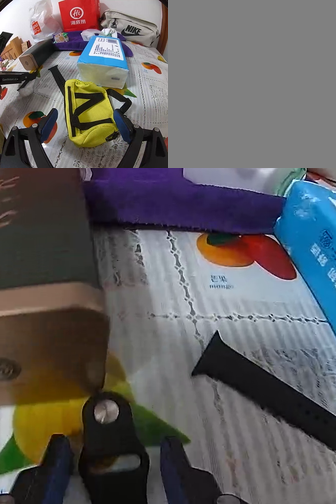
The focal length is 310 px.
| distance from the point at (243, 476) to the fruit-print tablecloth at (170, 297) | 11 cm |
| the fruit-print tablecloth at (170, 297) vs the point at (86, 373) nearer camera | The point at (86, 373) |
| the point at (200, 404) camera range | 14 cm |
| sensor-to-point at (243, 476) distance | 13 cm |
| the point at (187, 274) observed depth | 19 cm |
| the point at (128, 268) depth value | 19 cm |
